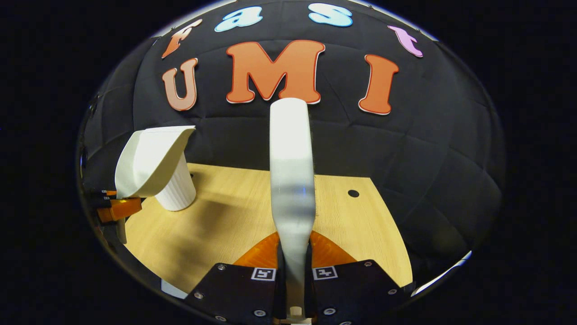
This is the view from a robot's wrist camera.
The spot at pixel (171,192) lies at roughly 308 mm from the camera.
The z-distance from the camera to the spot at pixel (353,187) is 542 mm.
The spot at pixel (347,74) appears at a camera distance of 404 mm.
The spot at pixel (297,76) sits 435 mm from the camera.
